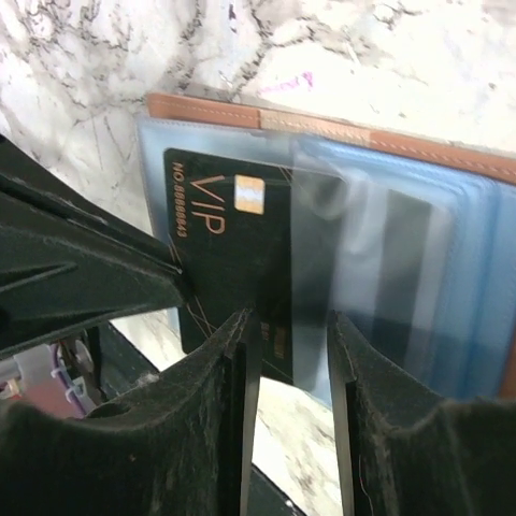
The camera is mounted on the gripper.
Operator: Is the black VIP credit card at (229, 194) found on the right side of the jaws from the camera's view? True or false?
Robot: false
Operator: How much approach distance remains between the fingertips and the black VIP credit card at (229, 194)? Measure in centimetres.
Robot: around 3.1 centimetres
